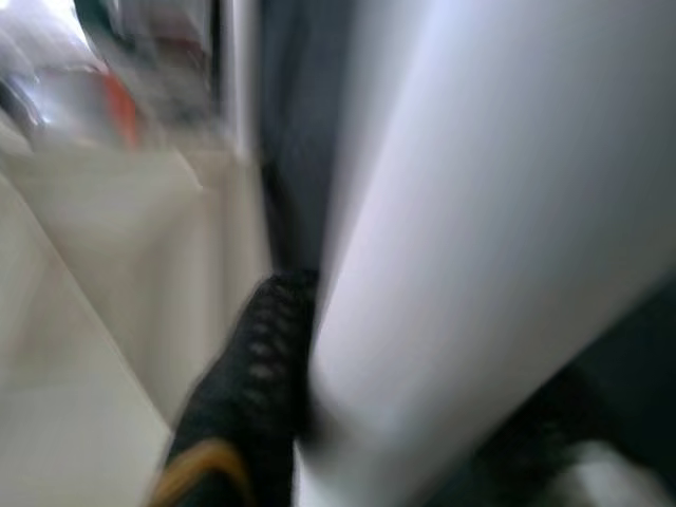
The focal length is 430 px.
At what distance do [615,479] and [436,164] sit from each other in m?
0.053

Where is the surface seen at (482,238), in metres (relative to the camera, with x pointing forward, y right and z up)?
(0.064, 0.021, 0.001)

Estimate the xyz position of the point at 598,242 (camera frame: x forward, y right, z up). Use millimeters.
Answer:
(60, 36, 1)

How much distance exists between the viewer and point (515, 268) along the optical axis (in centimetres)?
6.5

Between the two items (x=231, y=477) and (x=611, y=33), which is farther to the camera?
(x=231, y=477)

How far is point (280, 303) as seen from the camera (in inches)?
2.79

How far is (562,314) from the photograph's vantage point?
0.067 m

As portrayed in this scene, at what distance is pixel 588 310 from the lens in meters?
0.066

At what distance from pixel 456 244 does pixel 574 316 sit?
2.2cm

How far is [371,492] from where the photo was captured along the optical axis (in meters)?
0.069

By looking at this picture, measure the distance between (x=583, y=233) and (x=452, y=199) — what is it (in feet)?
0.060

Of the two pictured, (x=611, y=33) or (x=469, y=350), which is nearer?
(x=611, y=33)

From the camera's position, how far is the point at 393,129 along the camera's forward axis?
2.64 inches

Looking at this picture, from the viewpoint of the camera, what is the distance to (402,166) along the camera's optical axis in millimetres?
67

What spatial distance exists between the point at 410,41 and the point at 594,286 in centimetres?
4.5

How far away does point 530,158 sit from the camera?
0.057 metres

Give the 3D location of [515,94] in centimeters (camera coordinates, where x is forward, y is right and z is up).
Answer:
(5.5, 2.2, 1.9)

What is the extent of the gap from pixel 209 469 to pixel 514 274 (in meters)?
0.057

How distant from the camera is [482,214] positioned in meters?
0.063
